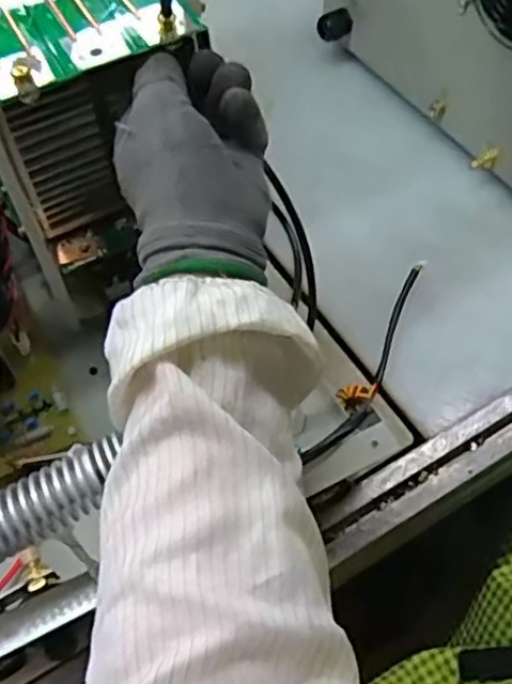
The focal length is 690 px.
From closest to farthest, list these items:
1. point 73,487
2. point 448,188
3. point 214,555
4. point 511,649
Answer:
point 214,555 → point 73,487 → point 511,649 → point 448,188

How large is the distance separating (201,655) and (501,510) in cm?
55.9

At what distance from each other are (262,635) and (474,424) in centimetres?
31.4

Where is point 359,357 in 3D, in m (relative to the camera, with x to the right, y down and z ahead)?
(0.084, 0.013, 0.560)

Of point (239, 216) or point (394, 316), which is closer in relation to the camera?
point (239, 216)

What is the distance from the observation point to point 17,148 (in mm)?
399

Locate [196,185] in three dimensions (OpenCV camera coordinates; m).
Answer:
(-0.028, -0.073, 0.321)

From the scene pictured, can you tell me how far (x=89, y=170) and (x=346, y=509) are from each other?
290 mm

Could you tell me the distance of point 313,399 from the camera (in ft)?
1.68

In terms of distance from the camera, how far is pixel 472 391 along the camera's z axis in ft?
1.74

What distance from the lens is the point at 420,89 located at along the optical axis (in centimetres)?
66.5

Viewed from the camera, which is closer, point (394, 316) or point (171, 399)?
point (171, 399)

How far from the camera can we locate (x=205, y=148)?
1.094ft

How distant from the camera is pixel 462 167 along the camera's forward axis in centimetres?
65.4

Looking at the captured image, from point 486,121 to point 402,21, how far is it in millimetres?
123

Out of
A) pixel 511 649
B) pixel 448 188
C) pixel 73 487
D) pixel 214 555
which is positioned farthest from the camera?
pixel 448 188

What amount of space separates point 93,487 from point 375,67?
55.1 centimetres

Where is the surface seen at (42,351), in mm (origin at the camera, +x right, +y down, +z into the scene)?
(-164, 7, 525)

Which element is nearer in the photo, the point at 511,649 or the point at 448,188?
the point at 511,649

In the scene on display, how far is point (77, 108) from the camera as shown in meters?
0.40

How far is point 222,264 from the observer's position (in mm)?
319

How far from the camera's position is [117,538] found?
276 mm

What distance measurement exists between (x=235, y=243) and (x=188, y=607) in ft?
0.54
